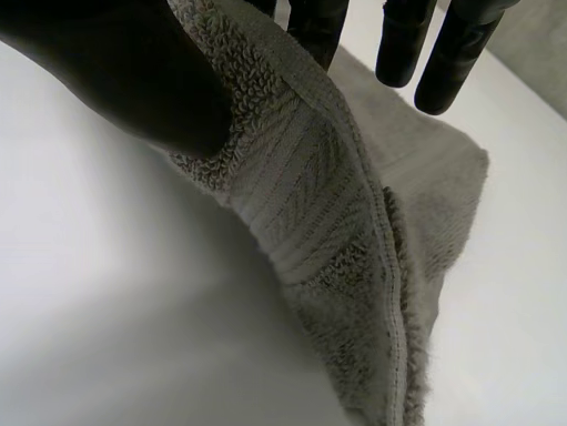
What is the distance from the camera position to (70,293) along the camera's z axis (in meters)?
0.287

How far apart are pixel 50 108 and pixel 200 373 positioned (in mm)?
256

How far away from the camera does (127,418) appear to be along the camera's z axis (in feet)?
0.840

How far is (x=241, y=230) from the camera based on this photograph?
0.350 metres

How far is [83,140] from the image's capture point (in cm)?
35.4

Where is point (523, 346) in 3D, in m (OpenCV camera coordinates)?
(0.203, 0.114, 0.380)

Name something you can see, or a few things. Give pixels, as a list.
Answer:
- towel [320, 213]

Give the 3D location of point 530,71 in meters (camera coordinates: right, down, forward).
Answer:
(0.378, -0.217, 0.681)

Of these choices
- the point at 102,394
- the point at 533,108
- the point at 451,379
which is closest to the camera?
the point at 102,394

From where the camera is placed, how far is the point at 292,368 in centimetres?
30.3

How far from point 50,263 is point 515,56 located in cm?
71.5

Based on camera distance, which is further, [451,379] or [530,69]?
[530,69]

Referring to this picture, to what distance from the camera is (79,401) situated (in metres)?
0.254

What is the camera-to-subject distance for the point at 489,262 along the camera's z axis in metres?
0.425

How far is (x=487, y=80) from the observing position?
25.52 inches

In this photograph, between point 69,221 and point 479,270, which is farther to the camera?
point 479,270

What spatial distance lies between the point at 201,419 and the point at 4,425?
111mm
